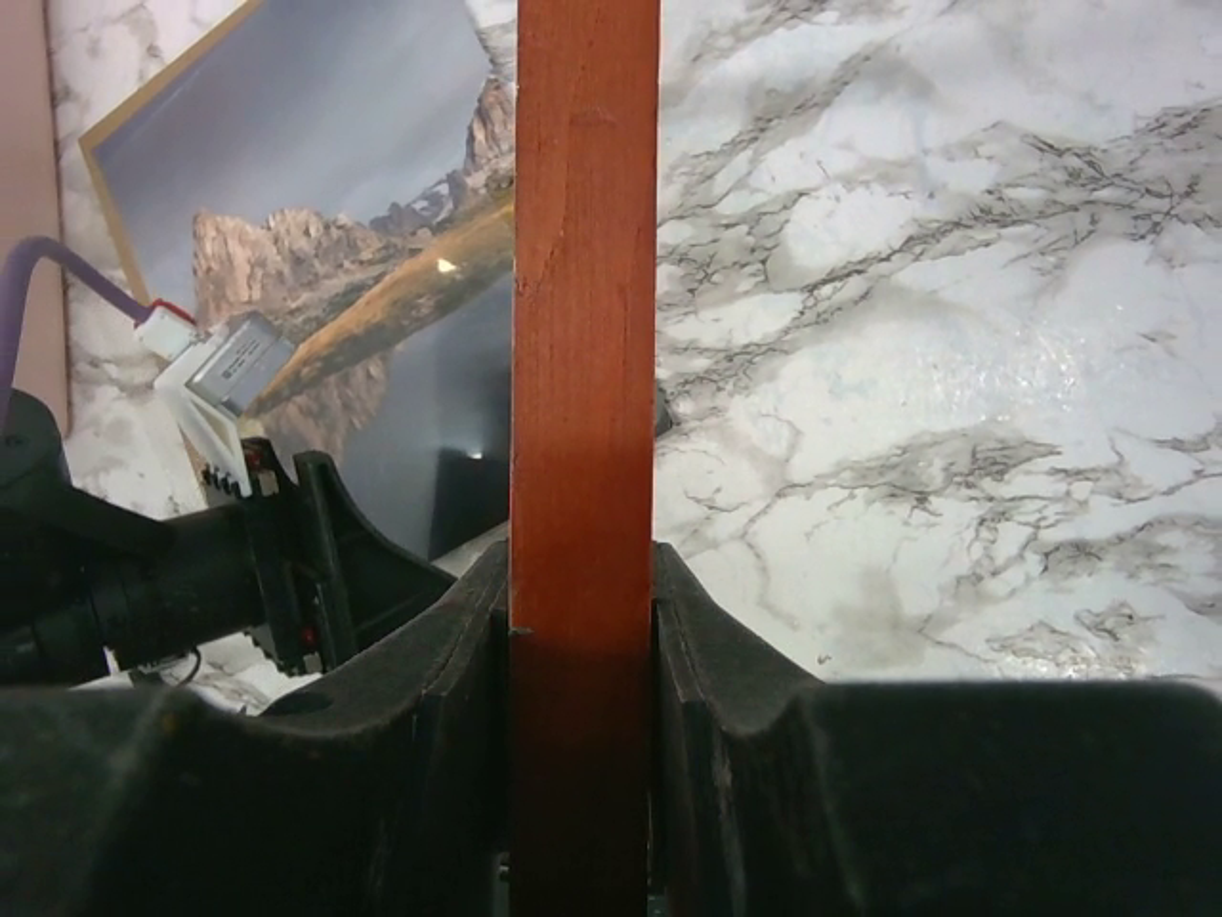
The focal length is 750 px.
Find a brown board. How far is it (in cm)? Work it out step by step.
Pixel: (587, 56)
Edge pixels: (513, 457), (650, 459)
Size in the image = sqrt((650 - 513)^2 + (459 - 457)^2) = 137 px
Real size: about 1.9 cm
Distance = focal length * real size / size in the image = 750 * 1.9 / 137 = 10.4 cm
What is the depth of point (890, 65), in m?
0.385
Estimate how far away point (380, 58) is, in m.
0.474
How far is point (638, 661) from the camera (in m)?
0.105
